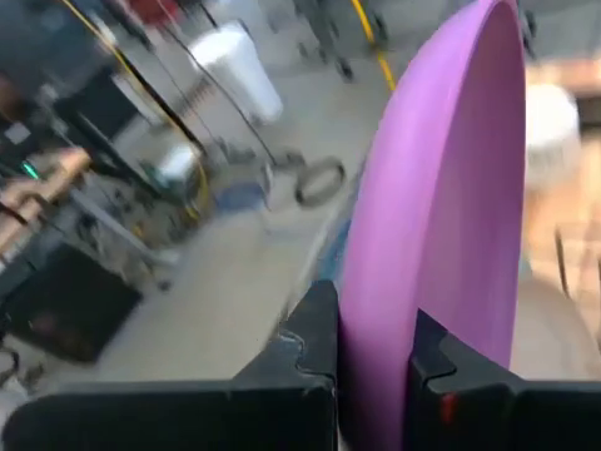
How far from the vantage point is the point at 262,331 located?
5.761 feet

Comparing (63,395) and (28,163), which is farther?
(28,163)

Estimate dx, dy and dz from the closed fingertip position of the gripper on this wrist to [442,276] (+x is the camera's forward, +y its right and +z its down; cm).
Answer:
(4.7, 4.0, 0.0)

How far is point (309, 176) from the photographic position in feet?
7.634

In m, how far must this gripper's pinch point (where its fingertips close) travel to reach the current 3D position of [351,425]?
0.039

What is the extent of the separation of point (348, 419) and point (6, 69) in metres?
2.601

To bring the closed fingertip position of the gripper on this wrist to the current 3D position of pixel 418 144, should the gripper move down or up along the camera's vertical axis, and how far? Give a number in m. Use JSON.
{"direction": "up", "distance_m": 0.035}

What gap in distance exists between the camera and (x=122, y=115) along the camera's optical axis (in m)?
2.546

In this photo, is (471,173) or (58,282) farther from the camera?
(58,282)

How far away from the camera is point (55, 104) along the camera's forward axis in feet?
7.364

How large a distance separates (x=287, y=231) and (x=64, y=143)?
1271mm

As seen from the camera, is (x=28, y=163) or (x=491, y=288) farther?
(x=28, y=163)

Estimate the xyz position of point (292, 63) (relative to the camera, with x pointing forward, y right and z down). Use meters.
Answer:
(3.570, -0.068, -1.420)

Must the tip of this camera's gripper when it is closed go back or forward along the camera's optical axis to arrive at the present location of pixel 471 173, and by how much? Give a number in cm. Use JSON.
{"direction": "forward", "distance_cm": 5.3}

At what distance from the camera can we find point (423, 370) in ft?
0.201

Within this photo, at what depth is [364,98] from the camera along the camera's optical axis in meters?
2.574

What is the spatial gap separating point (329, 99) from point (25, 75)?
1.740 metres

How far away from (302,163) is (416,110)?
2401mm

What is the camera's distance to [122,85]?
2.533 metres

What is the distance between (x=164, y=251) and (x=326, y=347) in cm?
262.4

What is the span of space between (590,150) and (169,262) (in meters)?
2.259

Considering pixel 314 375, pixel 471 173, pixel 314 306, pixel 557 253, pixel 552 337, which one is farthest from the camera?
pixel 557 253

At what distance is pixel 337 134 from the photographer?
8.094 ft

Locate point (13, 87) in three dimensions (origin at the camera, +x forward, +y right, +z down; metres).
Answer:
(2.108, -1.445, -0.697)

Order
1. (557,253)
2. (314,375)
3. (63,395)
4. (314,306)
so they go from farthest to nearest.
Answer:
(557,253) → (314,306) → (314,375) → (63,395)

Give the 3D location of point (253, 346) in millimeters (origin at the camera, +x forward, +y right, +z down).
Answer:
(1723, -197, 511)

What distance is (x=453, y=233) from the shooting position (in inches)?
6.30
